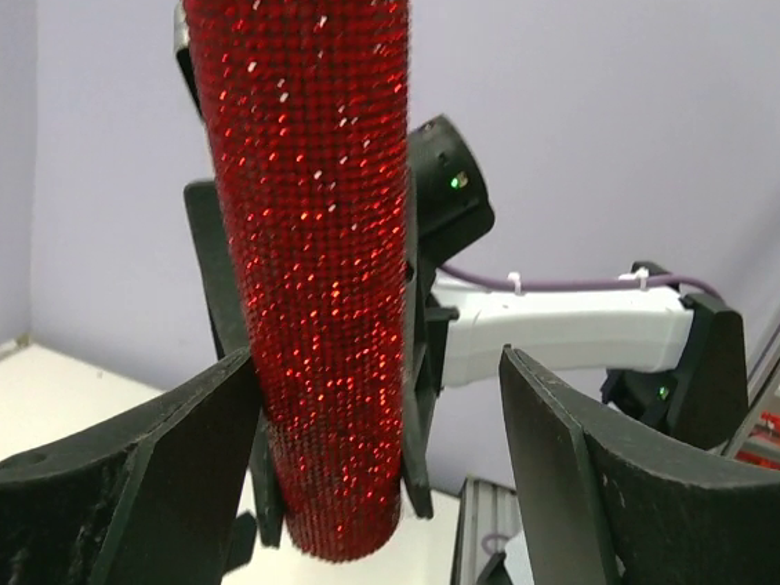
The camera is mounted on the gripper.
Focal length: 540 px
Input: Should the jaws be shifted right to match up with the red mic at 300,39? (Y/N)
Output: N.
